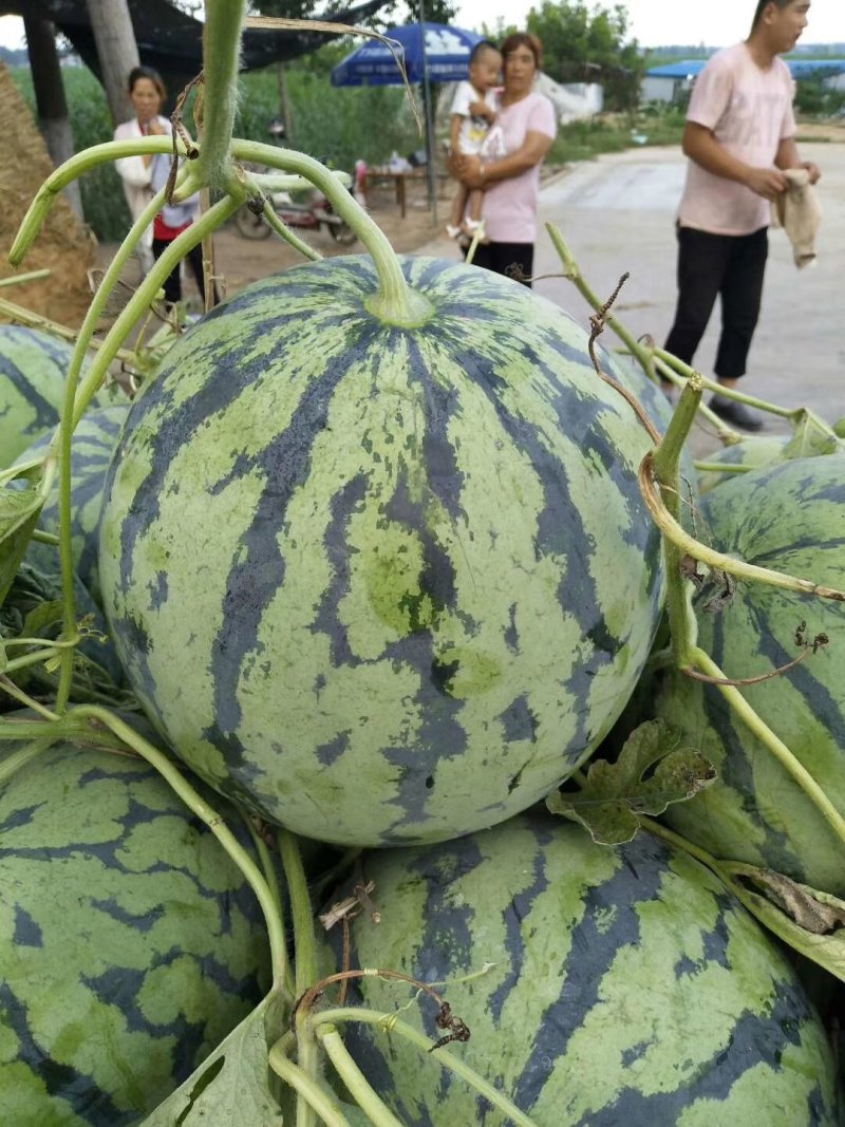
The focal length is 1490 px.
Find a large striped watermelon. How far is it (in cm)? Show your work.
Pixel: (380, 550)
Opposite edges: (339, 262), (425, 839)
Span in pixels = √((425 - 339)² + (839 - 262)²) = 583 px
True span ≈ 25.6 cm
Distance = focal length · true span / span in pixels = 1490 · 25.6 / 583 = 65.4 cm
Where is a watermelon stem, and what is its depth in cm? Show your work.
Pixel: (208, 822)
Opposite edges: (87, 705), (285, 973)
Span in pixels = √((285 - 87)² + (973 - 705)²) = 333 px
True span ≈ 15.1 cm
Distance = focal length · true span / span in pixels = 1490 · 15.1 / 333 = 67.6 cm
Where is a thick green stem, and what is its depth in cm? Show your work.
Pixel: (97, 380)
Opposite edges: (56, 709), (161, 195)
Span in pixels = √((161 - 56)² + (709 - 195)²) = 525 px
True span ≈ 23.1 cm
Distance = focal length · true span / span in pixels = 1490 · 23.1 / 525 = 65.6 cm
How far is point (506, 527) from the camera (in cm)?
64.6
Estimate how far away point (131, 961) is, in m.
0.667
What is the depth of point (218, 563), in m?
0.648
